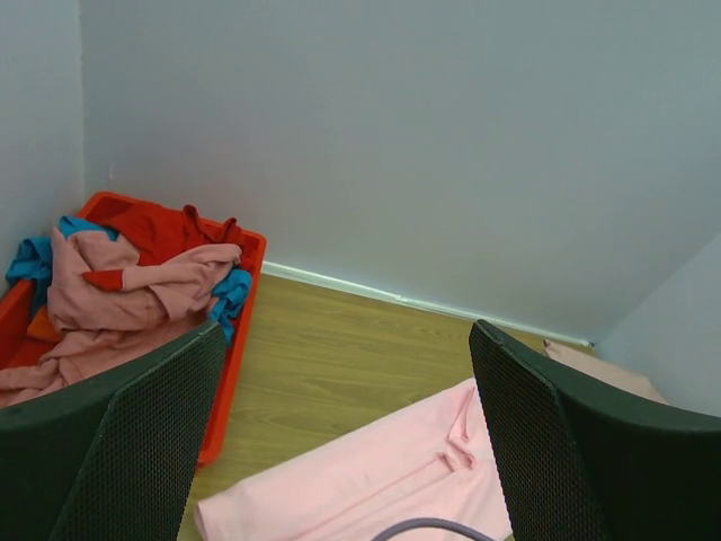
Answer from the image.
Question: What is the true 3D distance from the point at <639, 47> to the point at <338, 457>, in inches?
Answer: about 29.7 in

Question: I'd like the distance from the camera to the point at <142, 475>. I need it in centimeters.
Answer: about 9.5 cm

